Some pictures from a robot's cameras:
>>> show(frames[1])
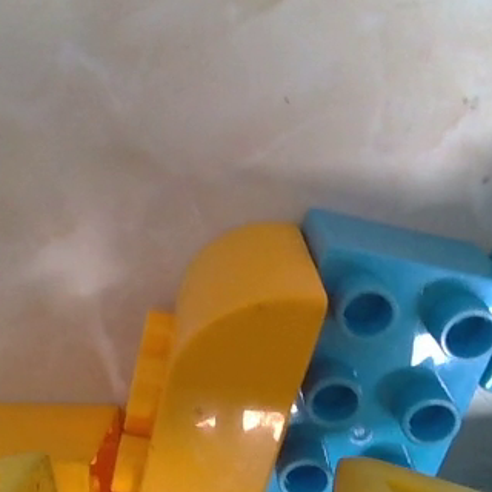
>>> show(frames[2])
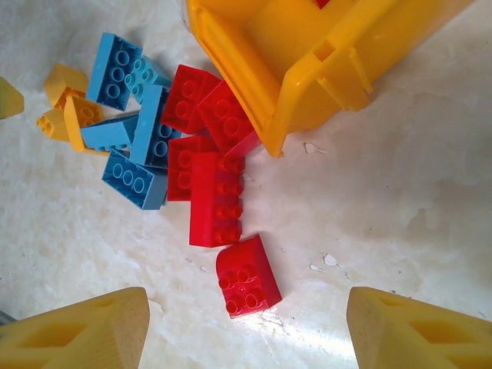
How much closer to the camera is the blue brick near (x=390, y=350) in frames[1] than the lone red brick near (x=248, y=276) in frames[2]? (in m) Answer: 0.097
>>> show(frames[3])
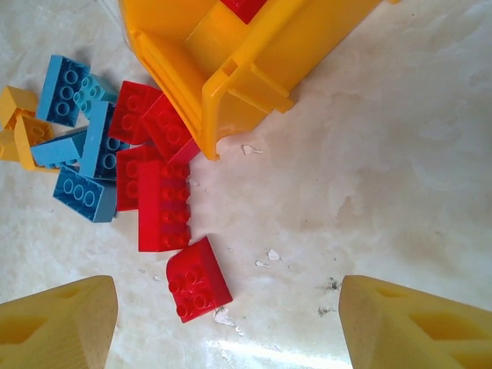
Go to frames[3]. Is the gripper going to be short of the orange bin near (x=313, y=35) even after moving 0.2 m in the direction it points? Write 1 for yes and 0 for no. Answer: 0
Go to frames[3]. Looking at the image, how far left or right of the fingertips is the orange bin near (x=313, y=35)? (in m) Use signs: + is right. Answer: 0.047
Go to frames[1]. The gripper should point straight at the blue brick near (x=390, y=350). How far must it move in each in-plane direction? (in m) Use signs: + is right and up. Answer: 0.031, 0.018
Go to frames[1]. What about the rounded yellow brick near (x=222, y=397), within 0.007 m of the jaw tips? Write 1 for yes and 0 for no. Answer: 0
